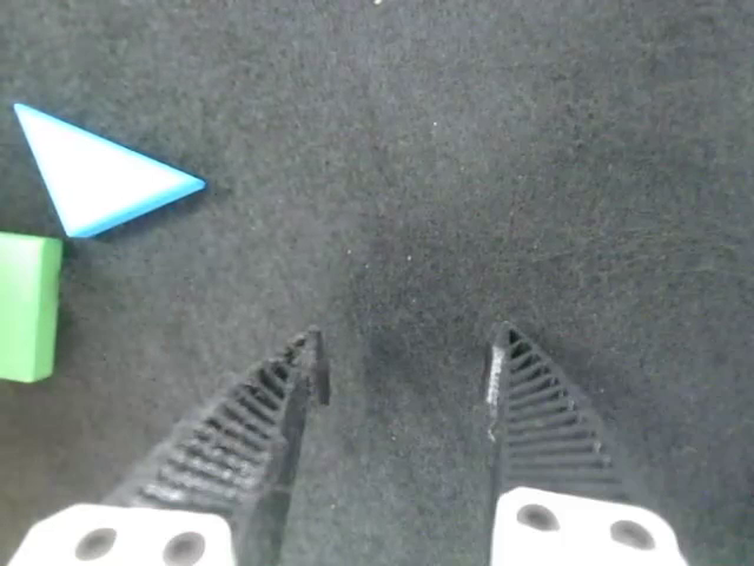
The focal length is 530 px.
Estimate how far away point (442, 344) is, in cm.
13.4
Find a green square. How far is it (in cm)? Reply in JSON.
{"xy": [26, 307], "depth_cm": 13.5}
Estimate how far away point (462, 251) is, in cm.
13.2
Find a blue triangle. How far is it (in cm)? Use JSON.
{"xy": [101, 183], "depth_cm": 12.9}
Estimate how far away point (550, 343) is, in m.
0.13
